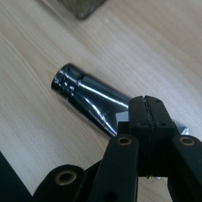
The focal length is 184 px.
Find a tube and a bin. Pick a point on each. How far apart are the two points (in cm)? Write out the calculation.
Tube: pixel (89, 98), depth ≈ 17.9 cm
Bin: pixel (80, 8), depth ≈ 22.2 cm
Gap in the image plane ≈ 11.2 cm
Depth gap = 22.2 − 17.9 = 4.3 cm
Straight-line distance = √(gap in the image plane² + depth gap²) = √(11.2² + 4.3²) = 12.0 cm
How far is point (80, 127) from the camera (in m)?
0.21
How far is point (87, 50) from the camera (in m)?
0.23
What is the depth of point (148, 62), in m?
0.22
